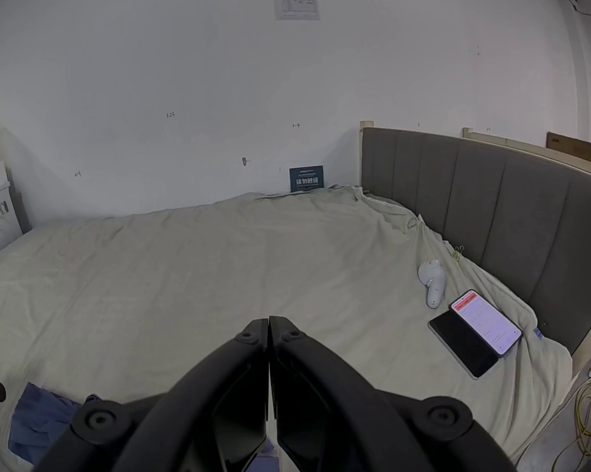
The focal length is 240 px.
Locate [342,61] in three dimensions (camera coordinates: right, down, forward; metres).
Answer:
(0.260, -0.874, 1.000)

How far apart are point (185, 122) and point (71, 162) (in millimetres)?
759

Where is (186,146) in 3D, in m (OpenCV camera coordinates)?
(-0.535, -0.439, 1.047)

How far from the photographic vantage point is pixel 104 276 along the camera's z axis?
1.812ft

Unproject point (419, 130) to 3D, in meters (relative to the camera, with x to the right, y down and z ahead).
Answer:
(0.756, -0.608, 1.233)

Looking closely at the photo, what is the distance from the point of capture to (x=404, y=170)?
2.571 ft

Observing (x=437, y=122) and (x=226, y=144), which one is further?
(x=437, y=122)

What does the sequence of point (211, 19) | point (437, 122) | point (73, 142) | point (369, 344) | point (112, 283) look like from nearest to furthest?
point (369, 344) < point (112, 283) < point (211, 19) < point (73, 142) < point (437, 122)

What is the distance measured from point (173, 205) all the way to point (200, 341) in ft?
3.141

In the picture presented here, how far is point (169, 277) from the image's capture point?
0.571 metres

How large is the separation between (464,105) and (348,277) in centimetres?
154.0

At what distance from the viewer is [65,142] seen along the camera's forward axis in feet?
2.827

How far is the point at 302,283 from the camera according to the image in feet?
1.780

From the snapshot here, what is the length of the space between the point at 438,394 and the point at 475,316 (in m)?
0.193

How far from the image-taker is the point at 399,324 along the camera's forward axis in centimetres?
42.0

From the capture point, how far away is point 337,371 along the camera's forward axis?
68 millimetres

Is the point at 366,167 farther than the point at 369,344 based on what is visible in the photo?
Yes

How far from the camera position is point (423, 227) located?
2.194 feet

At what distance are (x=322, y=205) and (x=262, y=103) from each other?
576mm

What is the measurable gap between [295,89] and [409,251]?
0.916 metres

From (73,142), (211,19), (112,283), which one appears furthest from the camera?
(73,142)

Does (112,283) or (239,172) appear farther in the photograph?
(239,172)

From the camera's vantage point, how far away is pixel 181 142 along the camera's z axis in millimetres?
1035
